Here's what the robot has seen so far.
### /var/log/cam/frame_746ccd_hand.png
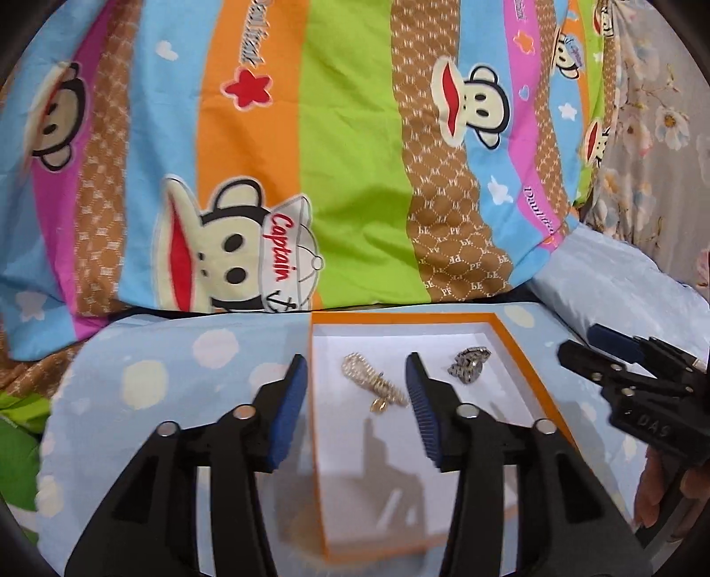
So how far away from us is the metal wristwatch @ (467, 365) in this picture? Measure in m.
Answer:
0.242
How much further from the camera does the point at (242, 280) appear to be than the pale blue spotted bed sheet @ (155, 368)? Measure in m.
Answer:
0.095
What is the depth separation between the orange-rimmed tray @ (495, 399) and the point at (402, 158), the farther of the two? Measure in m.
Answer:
0.131
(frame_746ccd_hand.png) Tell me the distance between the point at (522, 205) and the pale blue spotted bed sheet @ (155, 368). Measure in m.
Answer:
0.631
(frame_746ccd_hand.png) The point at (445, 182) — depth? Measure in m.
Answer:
0.371
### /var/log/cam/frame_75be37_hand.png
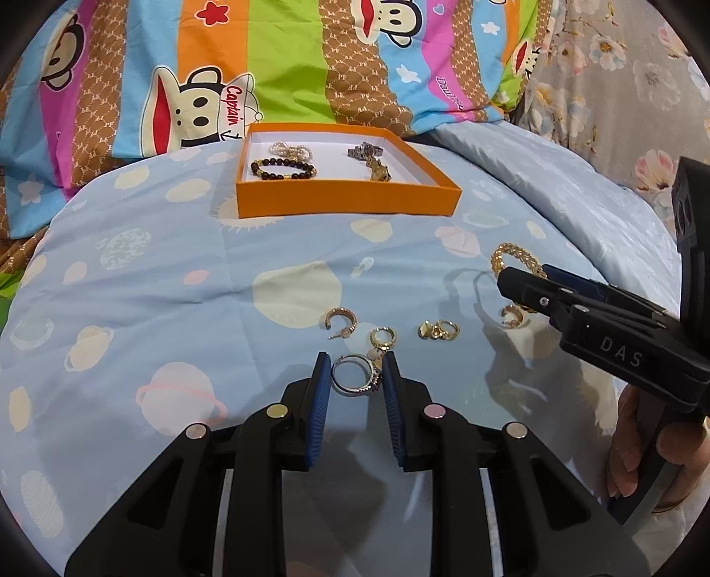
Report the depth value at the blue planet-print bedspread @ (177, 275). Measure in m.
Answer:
0.155
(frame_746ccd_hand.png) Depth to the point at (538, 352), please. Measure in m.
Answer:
0.277
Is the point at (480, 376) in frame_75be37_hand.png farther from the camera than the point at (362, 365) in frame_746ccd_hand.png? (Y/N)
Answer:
N.
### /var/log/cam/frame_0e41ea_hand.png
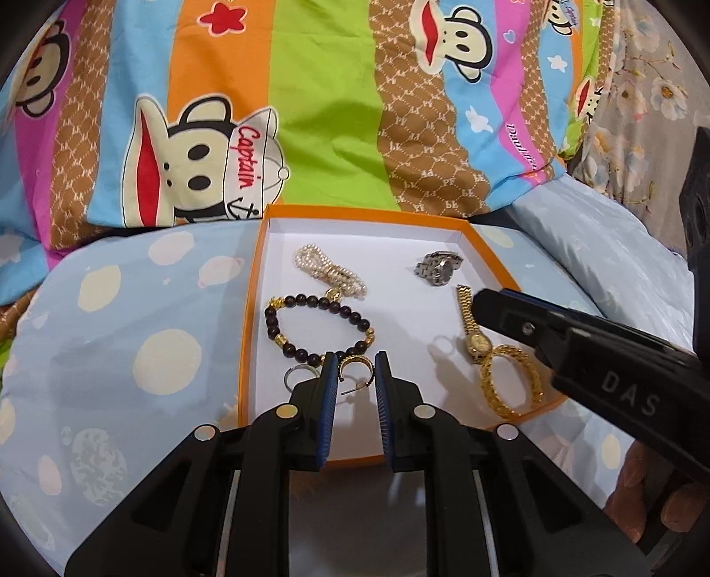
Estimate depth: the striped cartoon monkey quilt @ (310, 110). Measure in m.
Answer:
0.283
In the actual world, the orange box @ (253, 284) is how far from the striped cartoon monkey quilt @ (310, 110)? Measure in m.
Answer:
0.247
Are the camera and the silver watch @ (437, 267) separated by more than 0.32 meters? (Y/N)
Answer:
N.
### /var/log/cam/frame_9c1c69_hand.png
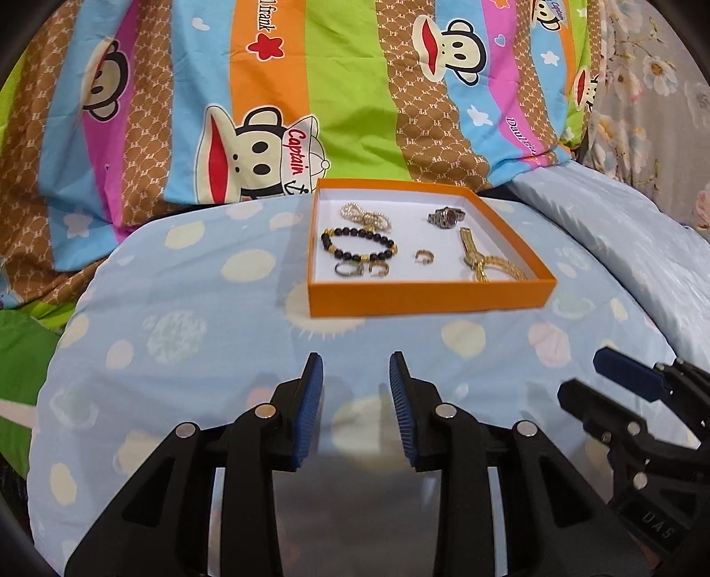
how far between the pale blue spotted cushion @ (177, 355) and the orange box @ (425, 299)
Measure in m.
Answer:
0.179
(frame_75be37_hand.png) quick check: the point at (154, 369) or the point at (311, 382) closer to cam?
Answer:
point at (311, 382)
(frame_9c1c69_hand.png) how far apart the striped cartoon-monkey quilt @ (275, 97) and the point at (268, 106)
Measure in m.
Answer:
0.020
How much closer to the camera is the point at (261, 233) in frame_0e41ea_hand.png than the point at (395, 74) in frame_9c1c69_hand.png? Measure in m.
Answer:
0.188
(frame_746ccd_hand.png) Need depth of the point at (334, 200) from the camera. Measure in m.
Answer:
0.326
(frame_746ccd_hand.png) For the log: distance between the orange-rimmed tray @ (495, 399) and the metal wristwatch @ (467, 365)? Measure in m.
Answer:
0.045
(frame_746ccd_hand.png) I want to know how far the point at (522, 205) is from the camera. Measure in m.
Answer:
0.458
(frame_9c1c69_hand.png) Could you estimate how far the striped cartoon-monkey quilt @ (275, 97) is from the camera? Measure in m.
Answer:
0.347
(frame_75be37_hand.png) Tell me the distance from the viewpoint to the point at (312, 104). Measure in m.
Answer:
0.415
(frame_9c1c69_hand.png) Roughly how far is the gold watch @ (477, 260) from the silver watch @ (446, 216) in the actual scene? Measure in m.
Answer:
0.077
